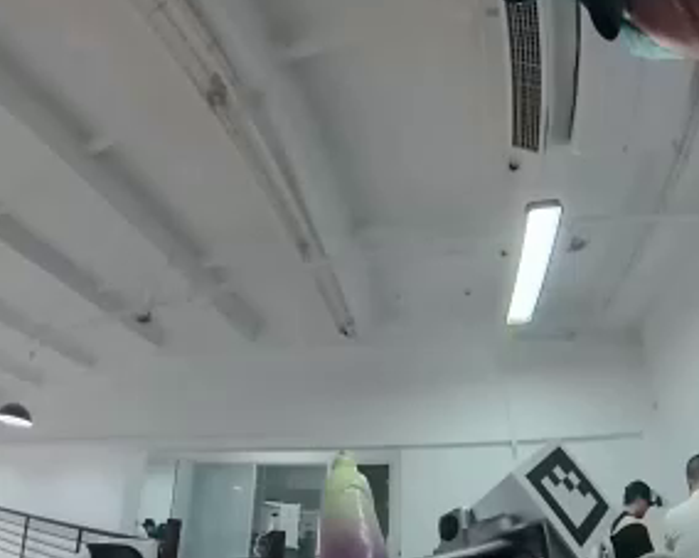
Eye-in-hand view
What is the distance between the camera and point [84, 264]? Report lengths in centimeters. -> 329.0
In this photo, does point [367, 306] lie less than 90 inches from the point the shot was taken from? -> nope
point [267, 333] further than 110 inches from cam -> yep
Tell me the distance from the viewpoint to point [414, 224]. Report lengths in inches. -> 122.2
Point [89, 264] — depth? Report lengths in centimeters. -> 329.9
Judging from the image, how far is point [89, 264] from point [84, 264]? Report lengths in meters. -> 0.061
